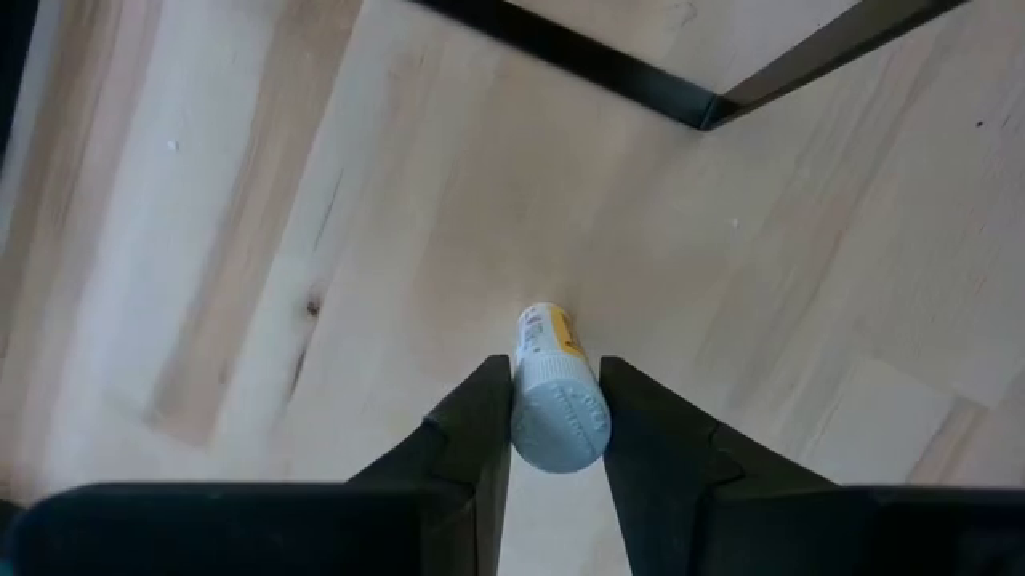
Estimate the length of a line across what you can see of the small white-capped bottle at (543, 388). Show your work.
Actual size ≈ 1.5 cm
Edge pixels: (514, 388), (599, 388)
Size in the image = 599 - 514 = 85 px
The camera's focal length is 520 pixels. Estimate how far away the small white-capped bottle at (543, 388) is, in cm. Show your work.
Distance = focal length · actual size / size in the image = 520 · 1.5 / 85 = 9.2 cm
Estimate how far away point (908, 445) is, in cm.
15.7
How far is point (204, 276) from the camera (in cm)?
16.8
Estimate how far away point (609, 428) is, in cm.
8.9
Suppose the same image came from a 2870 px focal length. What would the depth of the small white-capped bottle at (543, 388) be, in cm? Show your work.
Distance = focal length · actual size / size in the image = 2870 · 1.5 / 85 = 50.6 cm
